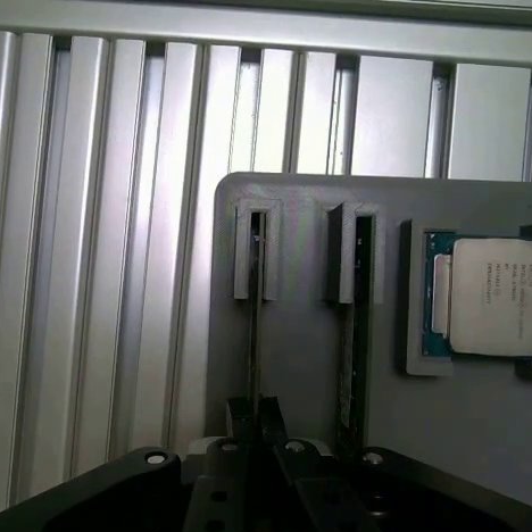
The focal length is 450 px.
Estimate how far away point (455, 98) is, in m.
0.182
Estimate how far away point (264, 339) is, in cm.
17.5
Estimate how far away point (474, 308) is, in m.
0.159
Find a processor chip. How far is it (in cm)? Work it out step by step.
Location: (503, 315)
Edges: (501, 355), (506, 239)
Span in pixels = √((506 - 501)² + (355 - 239)²) = 116 px
Real span ≈ 4.2 cm
Depth = focal length · real span / span in pixels = 450 · 4.2 / 116 = 16.3 cm
